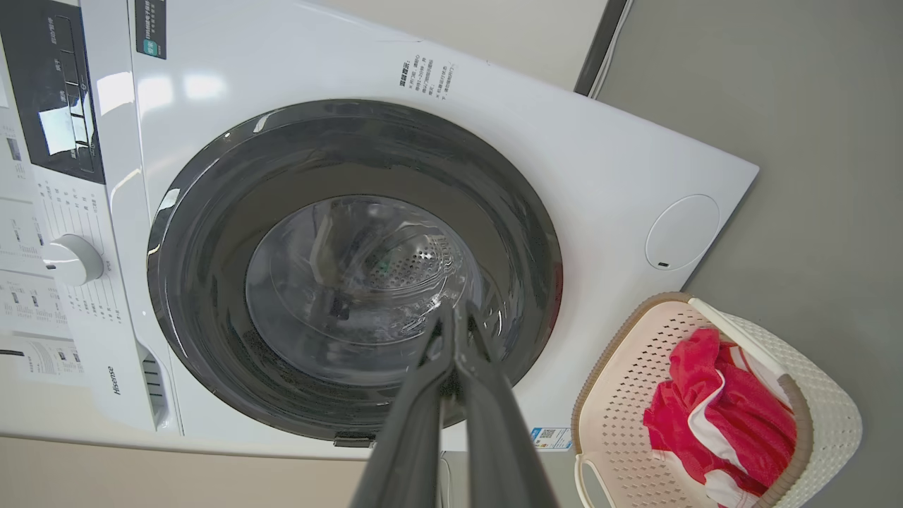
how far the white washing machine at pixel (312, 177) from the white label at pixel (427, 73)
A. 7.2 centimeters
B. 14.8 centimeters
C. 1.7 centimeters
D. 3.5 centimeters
B
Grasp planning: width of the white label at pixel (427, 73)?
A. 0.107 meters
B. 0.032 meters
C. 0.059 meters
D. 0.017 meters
B
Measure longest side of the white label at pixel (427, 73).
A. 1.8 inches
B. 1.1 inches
A
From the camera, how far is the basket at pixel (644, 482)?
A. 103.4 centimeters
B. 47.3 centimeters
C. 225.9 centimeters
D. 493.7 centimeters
B
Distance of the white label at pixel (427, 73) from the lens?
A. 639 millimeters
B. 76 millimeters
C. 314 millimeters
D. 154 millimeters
C
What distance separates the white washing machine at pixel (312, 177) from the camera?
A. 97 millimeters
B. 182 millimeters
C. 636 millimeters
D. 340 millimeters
D
